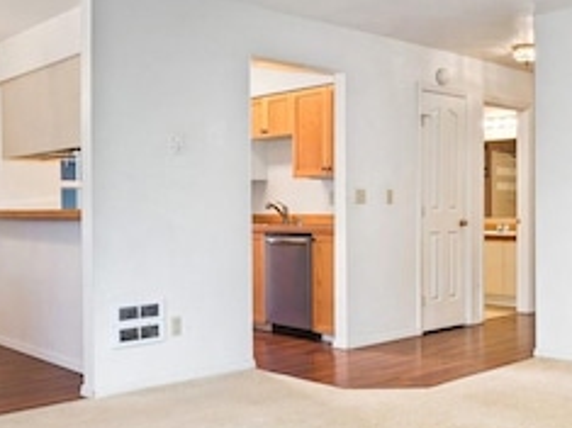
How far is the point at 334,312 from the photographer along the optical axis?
5.74m

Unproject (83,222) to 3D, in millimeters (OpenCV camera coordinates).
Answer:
(-1117, 46, 4315)

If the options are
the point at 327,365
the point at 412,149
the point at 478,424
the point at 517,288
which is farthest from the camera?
the point at 517,288

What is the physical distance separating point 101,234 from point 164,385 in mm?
983

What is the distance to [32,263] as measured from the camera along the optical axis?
18.5 ft

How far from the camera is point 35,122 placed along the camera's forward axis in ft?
19.5

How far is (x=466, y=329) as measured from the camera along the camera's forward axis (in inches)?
250

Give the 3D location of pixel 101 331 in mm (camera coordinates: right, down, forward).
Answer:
(-1027, 667, 4343)

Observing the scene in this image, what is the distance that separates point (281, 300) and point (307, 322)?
40cm

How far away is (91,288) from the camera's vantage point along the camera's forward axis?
14.2ft

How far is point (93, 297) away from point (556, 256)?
301 cm

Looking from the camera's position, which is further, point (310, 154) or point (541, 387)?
point (310, 154)

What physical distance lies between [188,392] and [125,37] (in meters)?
2.10

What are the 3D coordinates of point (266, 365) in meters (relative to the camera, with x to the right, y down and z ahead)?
(-0.11, 1.03, 5.09)

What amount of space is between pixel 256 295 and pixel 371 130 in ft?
6.64

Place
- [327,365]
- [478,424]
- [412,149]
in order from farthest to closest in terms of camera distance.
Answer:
[412,149] > [327,365] > [478,424]

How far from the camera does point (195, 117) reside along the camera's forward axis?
4.76 metres

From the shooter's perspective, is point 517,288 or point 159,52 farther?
point 517,288

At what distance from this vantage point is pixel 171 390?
4434mm

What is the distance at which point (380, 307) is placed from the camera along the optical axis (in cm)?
583

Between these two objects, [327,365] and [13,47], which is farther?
[13,47]

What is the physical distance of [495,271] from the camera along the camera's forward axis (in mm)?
8054

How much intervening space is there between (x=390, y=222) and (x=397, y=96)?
103 cm
